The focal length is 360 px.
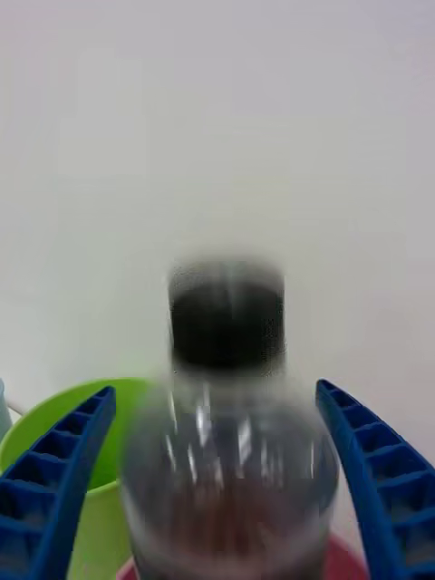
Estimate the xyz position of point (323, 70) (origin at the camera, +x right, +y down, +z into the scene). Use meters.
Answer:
(0.073, -0.147, 0.232)

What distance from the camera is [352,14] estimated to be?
0.704 ft

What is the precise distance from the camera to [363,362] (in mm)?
270

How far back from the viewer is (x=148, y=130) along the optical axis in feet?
1.044

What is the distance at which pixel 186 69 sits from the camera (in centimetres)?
28.1

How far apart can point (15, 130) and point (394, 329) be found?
0.470 m

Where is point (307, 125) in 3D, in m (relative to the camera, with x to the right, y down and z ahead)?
(0.065, -0.116, 0.245)

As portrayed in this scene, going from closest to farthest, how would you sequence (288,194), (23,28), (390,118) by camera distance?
(390,118)
(288,194)
(23,28)

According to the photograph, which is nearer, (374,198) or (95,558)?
(374,198)

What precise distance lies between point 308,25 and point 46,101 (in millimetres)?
291

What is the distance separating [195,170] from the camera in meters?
0.302

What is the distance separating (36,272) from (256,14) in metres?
0.422

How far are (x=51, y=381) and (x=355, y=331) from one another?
50.3 centimetres

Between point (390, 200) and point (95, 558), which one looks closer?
point (390, 200)

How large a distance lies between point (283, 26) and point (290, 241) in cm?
14.5

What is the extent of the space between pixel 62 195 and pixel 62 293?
13.7cm

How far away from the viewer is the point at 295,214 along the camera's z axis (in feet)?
0.872

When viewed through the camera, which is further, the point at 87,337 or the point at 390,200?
the point at 87,337

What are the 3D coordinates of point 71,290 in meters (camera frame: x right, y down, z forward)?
(-0.189, -0.003, 0.471)

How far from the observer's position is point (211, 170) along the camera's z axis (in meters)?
0.294

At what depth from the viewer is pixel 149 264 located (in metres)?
0.369

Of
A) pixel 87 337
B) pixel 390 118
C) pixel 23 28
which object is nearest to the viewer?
pixel 390 118

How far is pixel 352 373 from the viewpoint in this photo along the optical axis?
0.278 m
